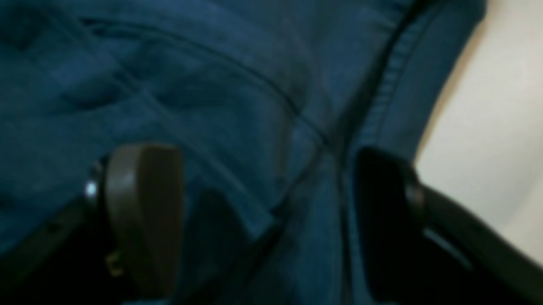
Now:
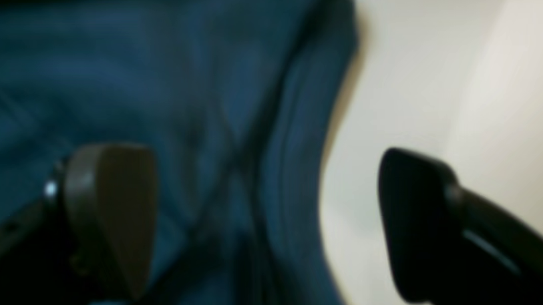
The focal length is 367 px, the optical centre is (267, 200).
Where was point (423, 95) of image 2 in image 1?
[536, 84]
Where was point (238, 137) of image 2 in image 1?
[337, 107]
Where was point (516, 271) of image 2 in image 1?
on the gripper
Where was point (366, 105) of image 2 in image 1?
[470, 88]
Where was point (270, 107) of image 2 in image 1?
[374, 77]
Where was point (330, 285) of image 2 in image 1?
hidden
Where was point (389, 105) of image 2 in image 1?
[496, 92]
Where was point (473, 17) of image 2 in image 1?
out of view
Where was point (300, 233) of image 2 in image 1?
hidden
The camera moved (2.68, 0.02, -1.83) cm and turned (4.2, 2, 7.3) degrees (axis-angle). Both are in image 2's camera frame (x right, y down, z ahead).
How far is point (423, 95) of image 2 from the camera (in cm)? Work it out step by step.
Same point in image 1: (536, 84)
Lens distortion: small
Corrected for the turn = (536, 84) rotated by (-4.2, -2, -7.3) degrees = (497, 85)
Parallax in x = 497 - 423 = 74 px
Pixels from centre = 497 - 267 = 230 px
Depth = (focal length × move right - pixels from centre × move ahead) / parallax = (367 × 2.68 - 230 × (-1.83)) / 74 = (983.56 - (-420.9)) / 74 = 1404.46 / 74 = 19.0 cm
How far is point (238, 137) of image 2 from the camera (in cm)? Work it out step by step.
Same point in image 1: (337, 107)
Lens distortion: small
Corrected for the turn = (337, 107) rotated by (-4.2, -2, -7.3) degrees = (312, 128)
Parallax in x = 312 - 238 = 74 px
Pixels from centre = 312 - 267 = 45 px
Depth = (focal length × move right - pixels from centre × move ahead) / parallax = (367 × 2.68 - 45 × (-1.83)) / 74 = (983.56 - (-82.35)) / 74 = 1065.91 / 74 = 14.4 cm
